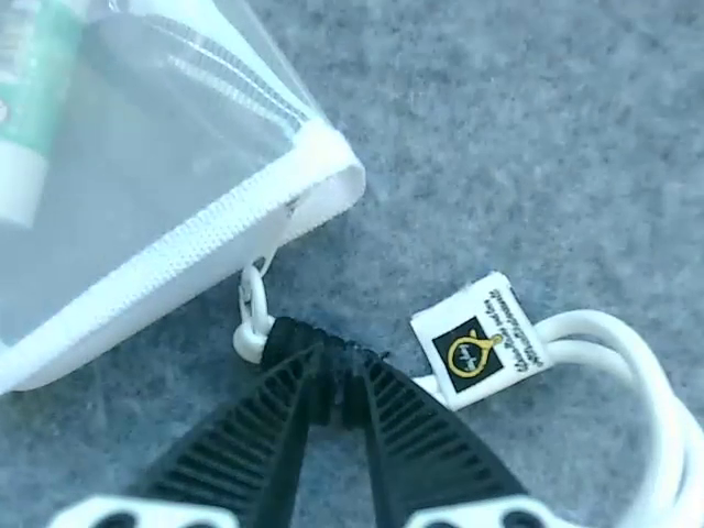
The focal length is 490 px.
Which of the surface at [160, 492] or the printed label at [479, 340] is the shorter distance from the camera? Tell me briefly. The surface at [160, 492], by the look of it.
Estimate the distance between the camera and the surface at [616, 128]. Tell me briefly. About 14 centimeters.
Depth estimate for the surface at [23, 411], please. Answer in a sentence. The surface at [23, 411] sits about 15 centimeters away.
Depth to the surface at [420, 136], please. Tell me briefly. Roughly 15 centimeters from the viewpoint.
